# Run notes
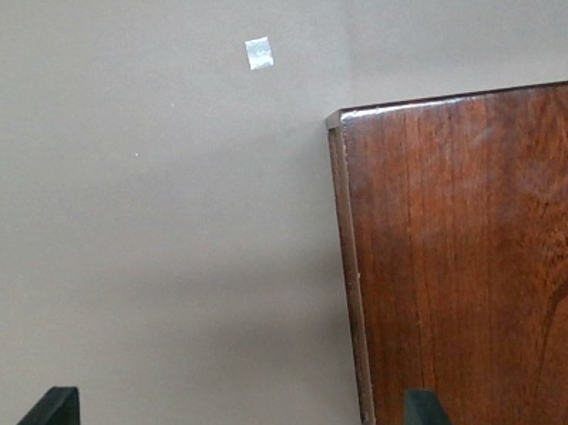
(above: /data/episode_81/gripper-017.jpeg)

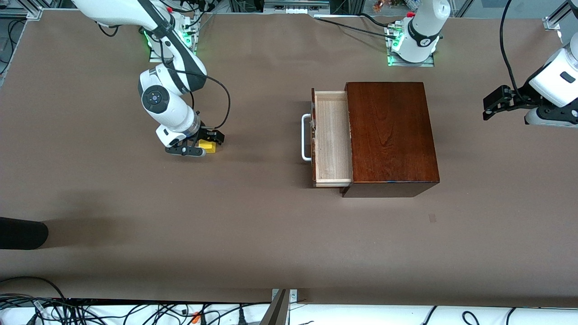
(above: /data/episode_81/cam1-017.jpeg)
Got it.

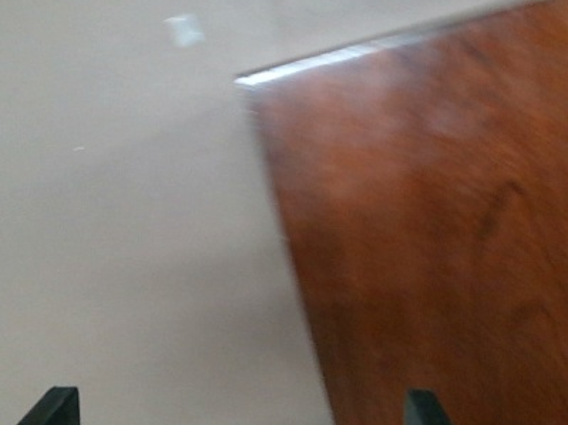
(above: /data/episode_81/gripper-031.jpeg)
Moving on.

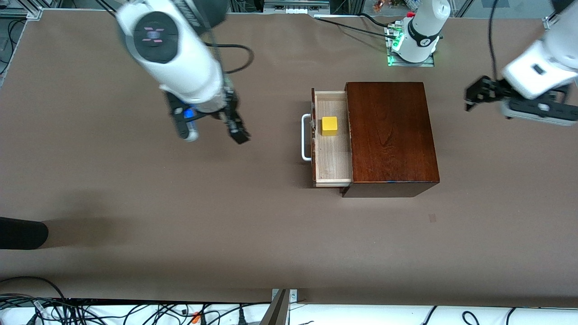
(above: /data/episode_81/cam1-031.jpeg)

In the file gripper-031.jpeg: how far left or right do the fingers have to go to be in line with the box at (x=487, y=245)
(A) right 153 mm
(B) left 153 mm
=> (A) right 153 mm
